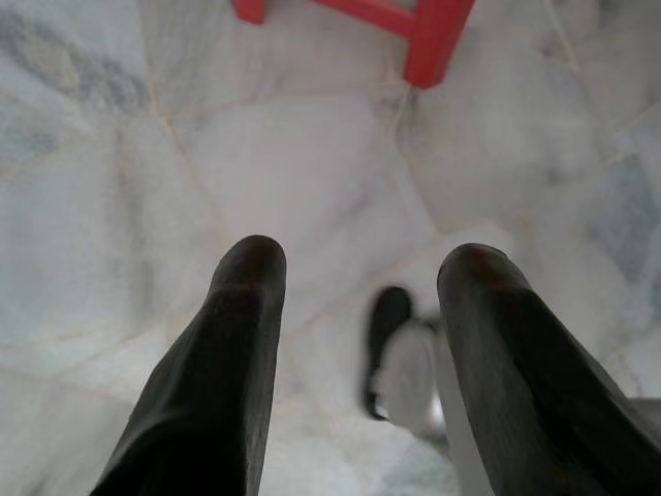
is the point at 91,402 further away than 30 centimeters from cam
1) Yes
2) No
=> 1) Yes
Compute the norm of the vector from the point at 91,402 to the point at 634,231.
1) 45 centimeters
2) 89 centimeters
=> 2) 89 centimeters
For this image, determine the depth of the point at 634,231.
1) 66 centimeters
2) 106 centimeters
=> 1) 66 centimeters
